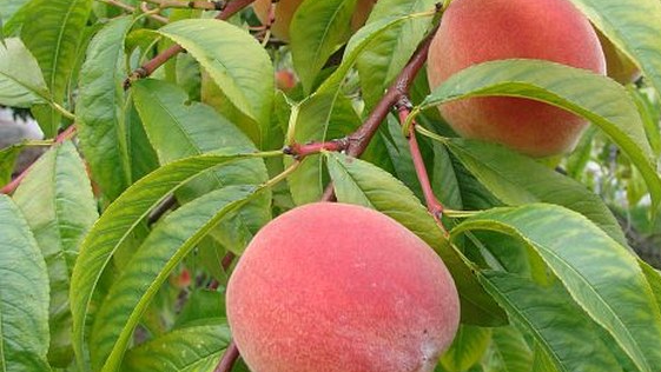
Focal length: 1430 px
Could you check if the reddish stem near [421, 166] is closer to the camera than 0.2 m? no
the depth at the green leaf near [559, 94] (m)? Tell me briefly. About 0.496 m from the camera.
What distance separates the spot at pixel [106, 87] from the camera (m)? Tell me briefly. 0.590 m from the camera.
what is distance of the peach near [339, 306] to the camera
Report lengths in m. Tell me briefly. 0.456 m from the camera.
